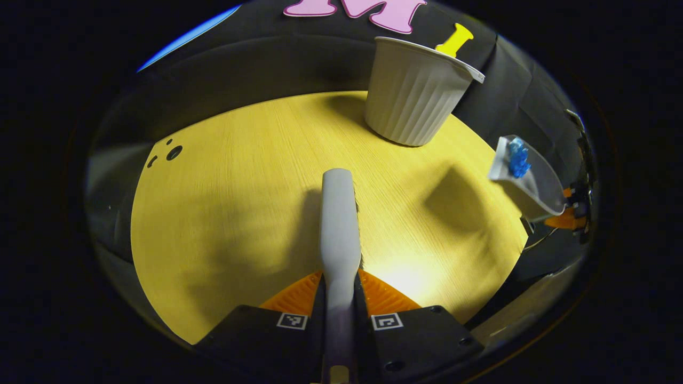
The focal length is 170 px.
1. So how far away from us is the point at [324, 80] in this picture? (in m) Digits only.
0.343
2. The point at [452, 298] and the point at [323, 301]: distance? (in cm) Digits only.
19.2
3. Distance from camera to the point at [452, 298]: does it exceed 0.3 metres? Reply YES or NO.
NO
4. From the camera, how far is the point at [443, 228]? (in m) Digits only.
0.212
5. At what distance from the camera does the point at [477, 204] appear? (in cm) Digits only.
24.3
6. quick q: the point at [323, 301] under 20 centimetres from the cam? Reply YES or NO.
YES
